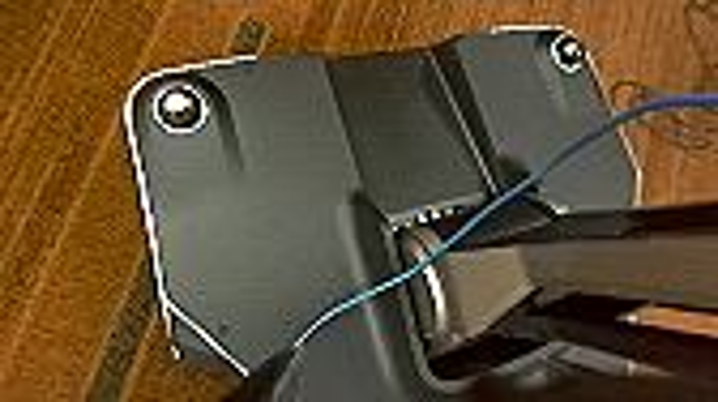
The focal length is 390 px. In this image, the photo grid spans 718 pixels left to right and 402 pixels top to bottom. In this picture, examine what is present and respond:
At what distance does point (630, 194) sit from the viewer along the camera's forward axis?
1.820ft

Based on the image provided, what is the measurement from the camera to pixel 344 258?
1.346 feet

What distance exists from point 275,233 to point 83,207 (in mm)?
415

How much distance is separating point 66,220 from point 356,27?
0.631 metres

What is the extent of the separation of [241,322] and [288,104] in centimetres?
24.0

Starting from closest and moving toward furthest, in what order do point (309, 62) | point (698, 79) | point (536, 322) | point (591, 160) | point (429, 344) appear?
point (536, 322), point (429, 344), point (309, 62), point (591, 160), point (698, 79)

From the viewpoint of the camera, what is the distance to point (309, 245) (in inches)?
16.06

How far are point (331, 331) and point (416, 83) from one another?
34.5 centimetres

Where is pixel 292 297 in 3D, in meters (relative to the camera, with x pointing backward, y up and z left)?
(-0.390, -0.097, 0.066)

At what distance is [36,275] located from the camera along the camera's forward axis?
59.4 centimetres

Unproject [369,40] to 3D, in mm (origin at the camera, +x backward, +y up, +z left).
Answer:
(-808, 335, -23)

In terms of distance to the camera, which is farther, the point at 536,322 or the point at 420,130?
the point at 420,130

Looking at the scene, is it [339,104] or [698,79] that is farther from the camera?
[698,79]

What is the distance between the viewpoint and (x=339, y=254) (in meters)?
0.411

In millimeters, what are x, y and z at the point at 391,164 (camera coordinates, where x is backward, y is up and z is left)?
(-487, 46, -41)

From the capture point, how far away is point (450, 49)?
0.543 m

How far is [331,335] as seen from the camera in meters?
0.384

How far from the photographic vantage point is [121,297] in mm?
624

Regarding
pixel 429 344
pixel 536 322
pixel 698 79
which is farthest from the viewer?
pixel 698 79

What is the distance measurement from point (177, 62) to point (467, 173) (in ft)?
1.778

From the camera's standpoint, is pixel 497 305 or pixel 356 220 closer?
pixel 497 305

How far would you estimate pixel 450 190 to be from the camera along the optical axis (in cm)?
51.1

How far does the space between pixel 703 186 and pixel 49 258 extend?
4.864ft
